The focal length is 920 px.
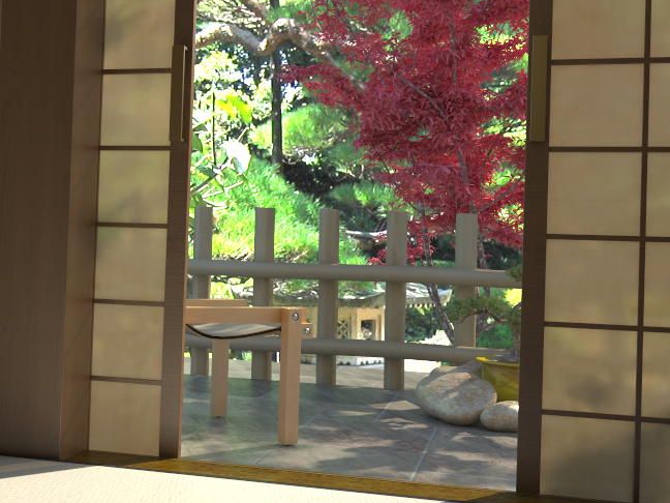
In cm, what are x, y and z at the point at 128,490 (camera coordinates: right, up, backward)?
(-55, -64, -243)

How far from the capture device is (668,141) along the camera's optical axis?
8.60ft

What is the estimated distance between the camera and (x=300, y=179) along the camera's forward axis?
892 cm

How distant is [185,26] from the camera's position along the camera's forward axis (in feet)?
9.46

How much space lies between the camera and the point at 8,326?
9.13ft

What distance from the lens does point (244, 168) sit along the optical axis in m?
8.86

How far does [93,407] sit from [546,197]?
1560 millimetres

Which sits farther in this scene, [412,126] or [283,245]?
[283,245]

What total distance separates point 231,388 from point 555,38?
9.84 ft

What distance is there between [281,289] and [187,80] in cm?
610

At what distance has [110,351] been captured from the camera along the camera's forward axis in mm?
2935

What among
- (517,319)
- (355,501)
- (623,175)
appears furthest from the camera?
(517,319)

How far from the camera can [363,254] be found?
29.3ft

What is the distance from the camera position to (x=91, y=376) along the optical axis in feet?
9.64

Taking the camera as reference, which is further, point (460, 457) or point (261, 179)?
point (261, 179)

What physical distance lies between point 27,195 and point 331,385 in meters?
2.90

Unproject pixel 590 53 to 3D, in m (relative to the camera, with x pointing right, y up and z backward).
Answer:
(0.73, 0.56, -2.66)

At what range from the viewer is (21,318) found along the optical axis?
9.11 feet

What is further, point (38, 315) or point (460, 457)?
point (460, 457)

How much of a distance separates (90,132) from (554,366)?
158 centimetres

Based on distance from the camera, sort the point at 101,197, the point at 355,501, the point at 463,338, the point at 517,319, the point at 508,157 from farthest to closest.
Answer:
the point at 508,157 → the point at 463,338 → the point at 517,319 → the point at 101,197 → the point at 355,501

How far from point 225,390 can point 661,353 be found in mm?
2115

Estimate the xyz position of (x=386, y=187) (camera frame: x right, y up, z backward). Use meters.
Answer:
(0.49, 0.62, -8.93)
